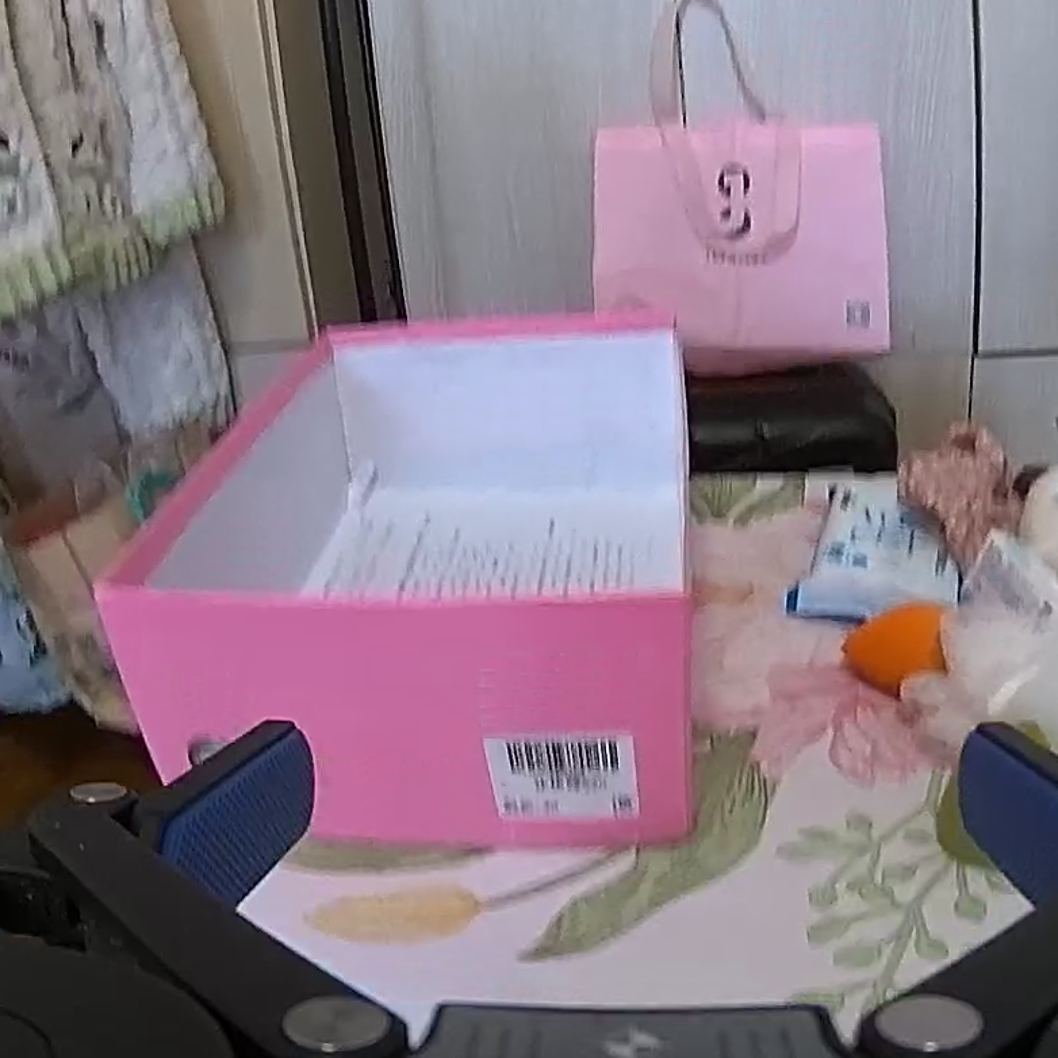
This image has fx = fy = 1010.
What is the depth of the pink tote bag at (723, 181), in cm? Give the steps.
True size ≈ 31.2 cm
Edge pixels: (594, 185), (881, 178)
Apparent size = √((881 − 594)² + (185 − 178)²) = 287 px
Depth = focal length × true size ÷ apparent size = 1010 × 31.2 ÷ 287 = 109.8 cm
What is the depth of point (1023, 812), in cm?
11.7
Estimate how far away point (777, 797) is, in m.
0.371
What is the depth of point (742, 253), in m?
1.052
